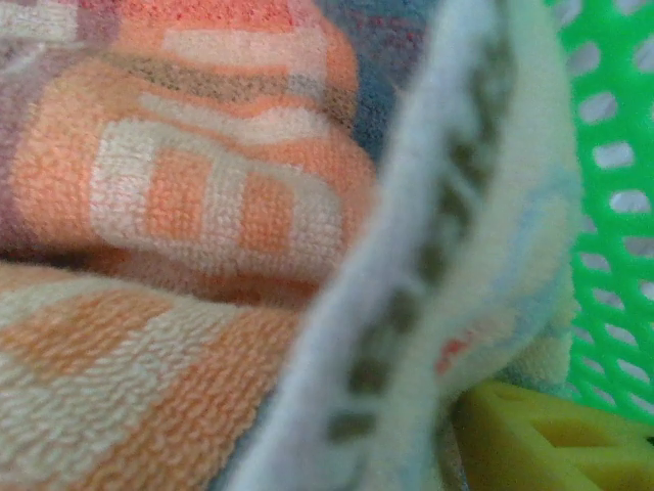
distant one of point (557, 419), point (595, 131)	point (595, 131)
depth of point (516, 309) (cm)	7.3
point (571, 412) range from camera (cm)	7.1
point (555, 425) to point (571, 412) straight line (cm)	0.4
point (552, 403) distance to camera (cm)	7.5
